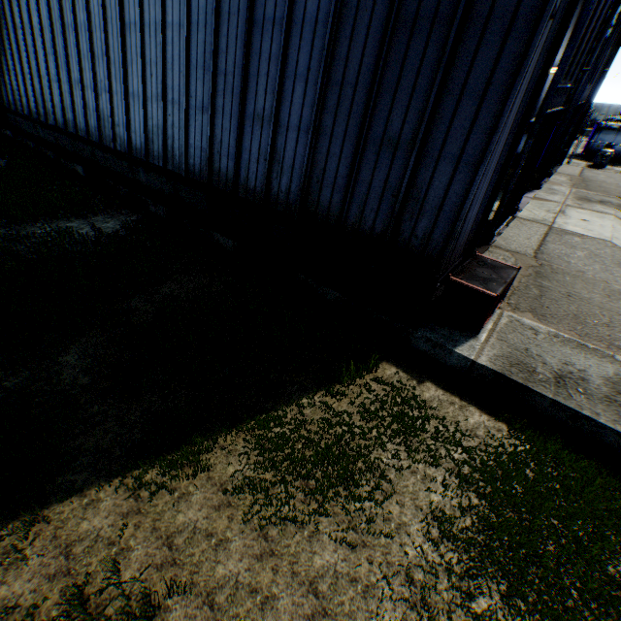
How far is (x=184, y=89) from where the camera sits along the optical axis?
34.9ft

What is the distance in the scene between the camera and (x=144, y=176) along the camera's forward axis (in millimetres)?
14094

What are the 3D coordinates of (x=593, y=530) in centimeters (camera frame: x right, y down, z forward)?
(459, 357, 504)

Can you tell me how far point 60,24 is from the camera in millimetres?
14930

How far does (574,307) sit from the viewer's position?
29.9 ft

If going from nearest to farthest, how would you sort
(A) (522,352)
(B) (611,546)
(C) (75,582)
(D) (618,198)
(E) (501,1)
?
(C) (75,582) < (B) (611,546) < (E) (501,1) < (A) (522,352) < (D) (618,198)

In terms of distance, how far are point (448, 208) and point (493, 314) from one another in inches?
143

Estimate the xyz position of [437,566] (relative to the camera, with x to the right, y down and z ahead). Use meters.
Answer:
(1.89, 3.82, 4.64)

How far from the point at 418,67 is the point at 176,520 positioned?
9.51m

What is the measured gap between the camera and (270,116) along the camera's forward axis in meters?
8.93

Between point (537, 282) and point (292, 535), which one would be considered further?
point (537, 282)

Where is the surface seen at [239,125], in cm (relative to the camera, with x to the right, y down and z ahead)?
(-220, -570, 958)

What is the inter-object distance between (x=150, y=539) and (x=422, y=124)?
29.3 feet

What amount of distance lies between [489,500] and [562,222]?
14.8m

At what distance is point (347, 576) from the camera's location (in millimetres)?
4484

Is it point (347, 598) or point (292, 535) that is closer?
point (347, 598)

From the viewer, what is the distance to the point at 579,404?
6320 mm

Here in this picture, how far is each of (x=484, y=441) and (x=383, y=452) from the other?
2091 millimetres

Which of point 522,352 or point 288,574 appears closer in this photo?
point 288,574

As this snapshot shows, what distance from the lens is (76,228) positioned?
42.0 feet

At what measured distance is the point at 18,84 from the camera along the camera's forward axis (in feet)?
66.1

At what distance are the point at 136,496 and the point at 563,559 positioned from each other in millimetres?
6796

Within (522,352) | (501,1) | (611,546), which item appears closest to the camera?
(611,546)
